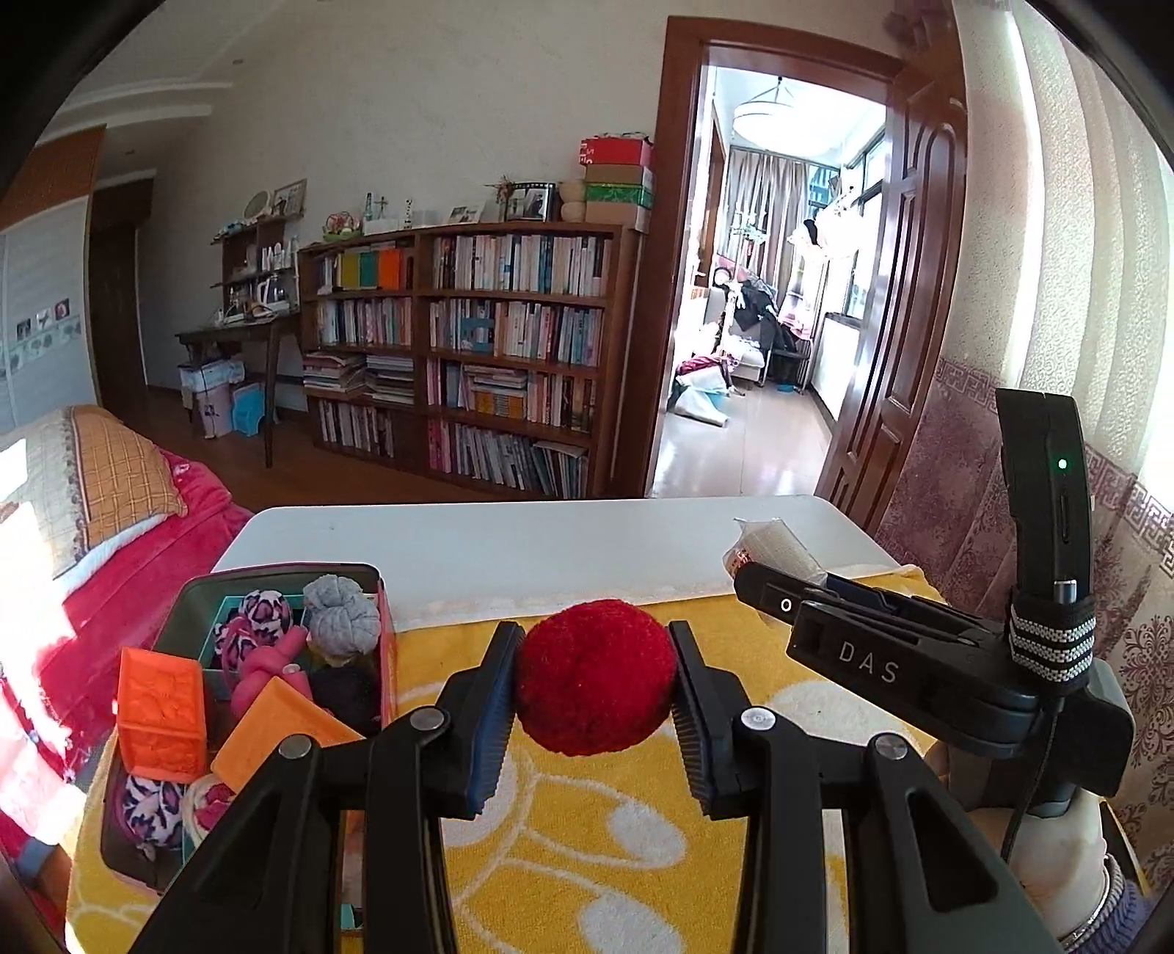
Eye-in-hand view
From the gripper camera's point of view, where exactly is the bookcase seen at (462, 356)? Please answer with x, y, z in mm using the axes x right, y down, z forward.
-521, -638, 1658
